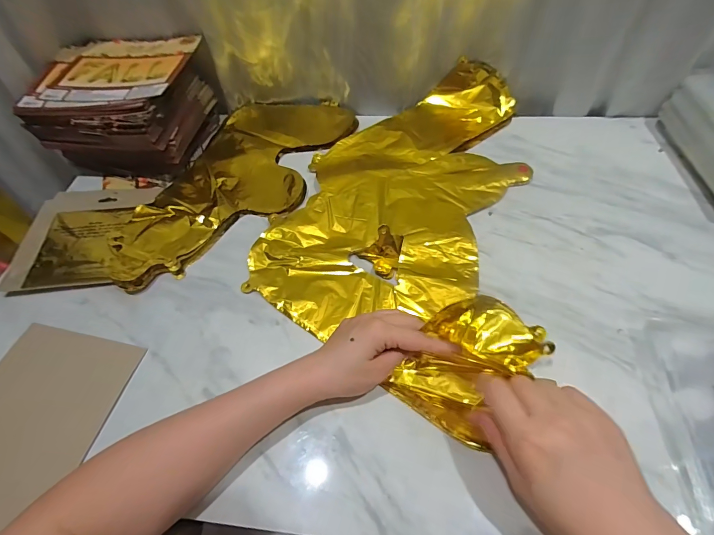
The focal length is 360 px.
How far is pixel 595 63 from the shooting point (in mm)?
529

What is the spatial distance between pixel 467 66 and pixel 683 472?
58.4 cm

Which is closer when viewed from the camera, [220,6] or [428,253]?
[428,253]

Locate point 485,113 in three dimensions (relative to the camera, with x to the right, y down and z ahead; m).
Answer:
(0.215, -0.258, 0.606)

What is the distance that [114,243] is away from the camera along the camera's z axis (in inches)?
18.72

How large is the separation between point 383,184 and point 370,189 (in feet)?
0.07

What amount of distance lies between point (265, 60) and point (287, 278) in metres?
0.38

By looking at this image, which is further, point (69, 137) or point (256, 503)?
point (69, 137)

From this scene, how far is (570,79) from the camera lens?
0.56 metres

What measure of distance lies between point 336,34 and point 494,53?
252mm

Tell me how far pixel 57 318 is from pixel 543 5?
0.77 metres

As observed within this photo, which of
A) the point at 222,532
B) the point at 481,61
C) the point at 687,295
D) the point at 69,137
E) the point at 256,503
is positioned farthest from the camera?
the point at 481,61

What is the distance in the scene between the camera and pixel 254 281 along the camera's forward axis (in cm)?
45.2

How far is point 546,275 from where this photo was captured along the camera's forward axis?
438mm

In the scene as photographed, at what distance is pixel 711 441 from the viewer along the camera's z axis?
0.33 meters

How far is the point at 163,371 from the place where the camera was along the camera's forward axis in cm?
39.9

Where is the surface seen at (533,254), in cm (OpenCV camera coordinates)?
(22.3, -1.7, 45.7)

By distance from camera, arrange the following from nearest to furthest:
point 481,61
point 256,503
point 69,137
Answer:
point 256,503 → point 69,137 → point 481,61

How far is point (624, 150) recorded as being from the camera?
1.776 ft

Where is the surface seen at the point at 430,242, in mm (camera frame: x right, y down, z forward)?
(95, -32, 464)

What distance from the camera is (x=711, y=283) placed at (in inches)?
16.37

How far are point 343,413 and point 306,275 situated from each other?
0.17 m

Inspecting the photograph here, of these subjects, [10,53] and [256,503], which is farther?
[10,53]
